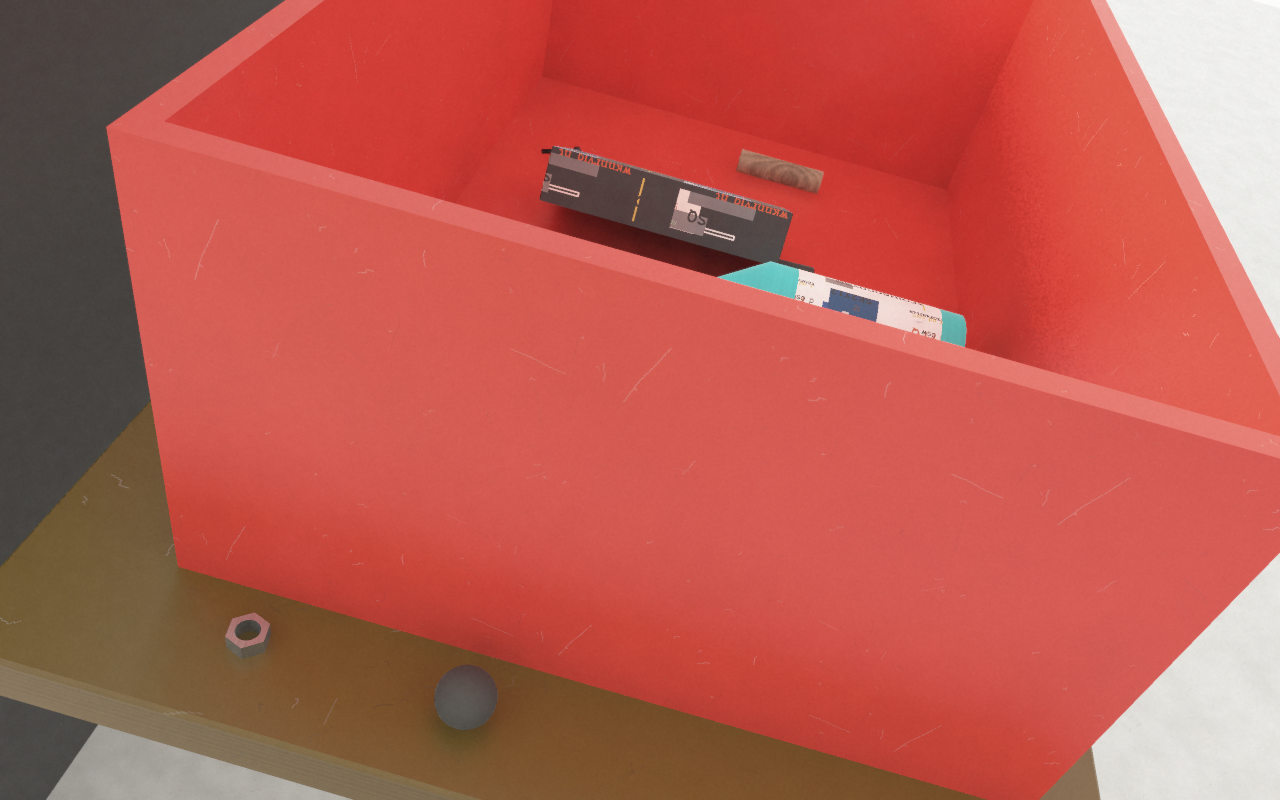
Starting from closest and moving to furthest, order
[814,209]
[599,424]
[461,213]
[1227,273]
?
[461,213] < [599,424] < [1227,273] < [814,209]

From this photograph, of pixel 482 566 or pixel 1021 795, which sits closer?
pixel 482 566

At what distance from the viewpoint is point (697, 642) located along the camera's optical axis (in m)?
0.419

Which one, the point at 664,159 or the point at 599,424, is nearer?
the point at 599,424

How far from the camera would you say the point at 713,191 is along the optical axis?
65.9 cm

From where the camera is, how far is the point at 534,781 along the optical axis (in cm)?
41.4

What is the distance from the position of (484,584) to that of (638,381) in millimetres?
136

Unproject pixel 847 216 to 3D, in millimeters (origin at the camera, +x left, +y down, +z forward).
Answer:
(-170, -150, 821)

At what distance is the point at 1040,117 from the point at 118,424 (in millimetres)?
824

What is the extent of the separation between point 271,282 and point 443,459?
0.089 metres

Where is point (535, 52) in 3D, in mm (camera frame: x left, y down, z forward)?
(88, -293, 844)

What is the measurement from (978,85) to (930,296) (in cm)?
20.9

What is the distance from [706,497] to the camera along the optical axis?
364 millimetres

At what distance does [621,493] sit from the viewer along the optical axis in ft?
1.219

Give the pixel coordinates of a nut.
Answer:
(246, 626)

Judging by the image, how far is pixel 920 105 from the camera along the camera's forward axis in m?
0.852

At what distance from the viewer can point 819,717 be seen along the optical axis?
0.436 m

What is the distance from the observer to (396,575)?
0.429m

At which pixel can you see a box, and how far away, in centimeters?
[665, 205], 66.3 centimeters
